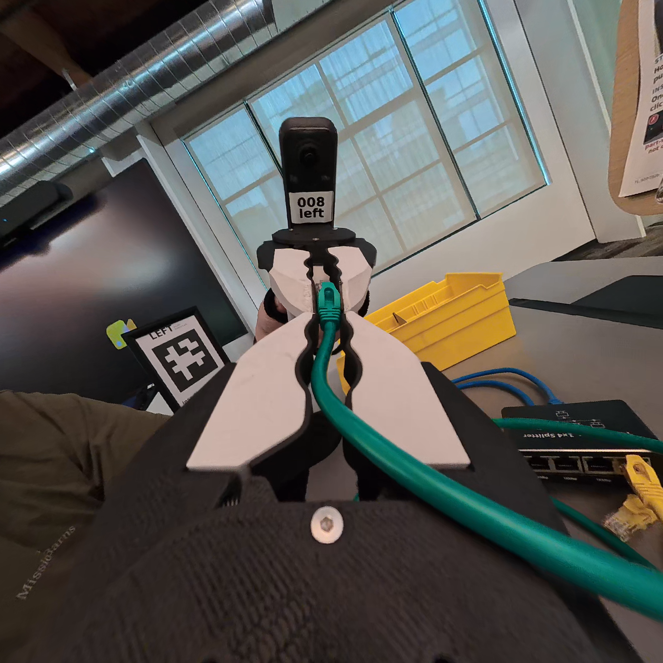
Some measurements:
depth reading for the spot at pixel x=536, y=24 ... 234.3 centimeters.
camera proximity the spot at pixel x=30, y=520 vs the spot at pixel x=123, y=277 ... The spot at pixel x=30, y=520.
which farther the spot at pixel x=301, y=126 or the spot at pixel x=337, y=110 ... The spot at pixel x=337, y=110.
farther target (the spot at pixel x=197, y=404, the spot at pixel x=28, y=554) ... The spot at pixel x=28, y=554.
estimated 3D distance, the spot at pixel x=337, y=110 to the spot at pixel x=30, y=520 ... 334.7 centimeters.
the spot at pixel x=536, y=24–the spot at pixel x=28, y=554 distance ... 402.7 centimeters.
